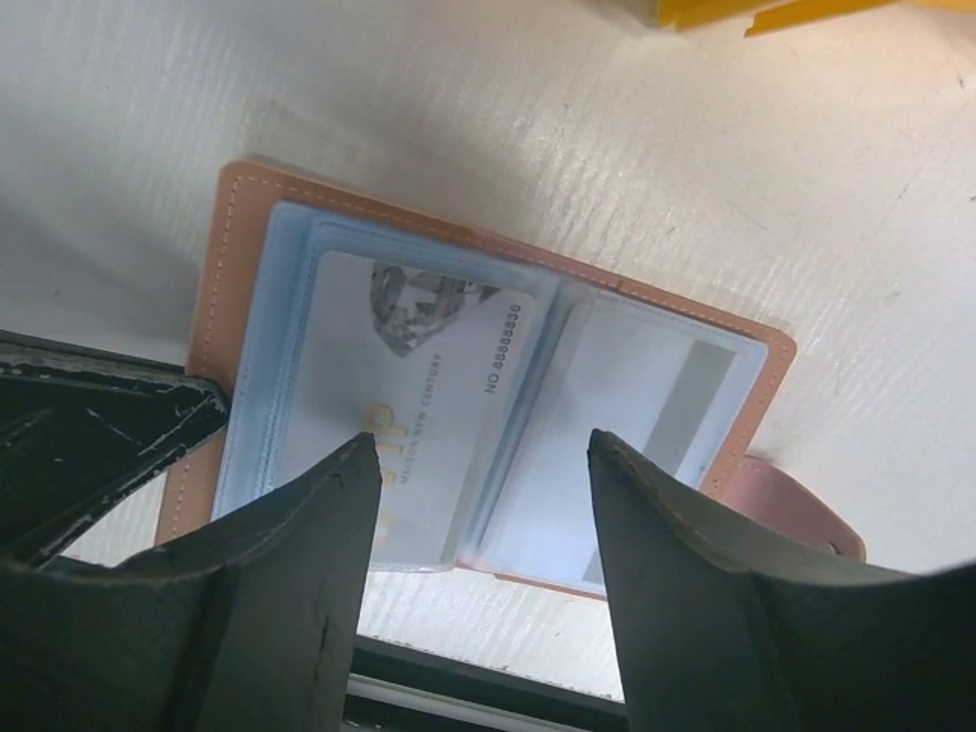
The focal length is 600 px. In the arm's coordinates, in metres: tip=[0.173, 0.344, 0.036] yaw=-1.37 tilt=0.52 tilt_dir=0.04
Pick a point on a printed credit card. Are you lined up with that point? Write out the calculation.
Printed credit card: pixel (412, 382)
Spot straight below the gripper: (481, 426)
Offset right in the image ≈ -0.017 m
Offset up in the image ≈ 0.016 m
Image right, in the arm's axes = (cos(yaw), sin(yaw)) = (cos(-1.37), sin(-1.37)) = (0.199, -0.980)
Image up, in the arm's axes = (-sin(yaw), cos(yaw)) = (0.980, 0.199)
Move = offset right × image right + offset up × image up = -0.017 × (0.199, -0.980) + 0.016 × (0.980, 0.199) = (0.012, 0.020) m
Goal = tip + move = (0.173, 0.344) + (0.012, 0.020) = (0.185, 0.364) m
Distance to move = √(0.012² + 0.020²) = 0.023 m
Lined up (within 0.02 m)? 0.023 ≥ 0.02, so no
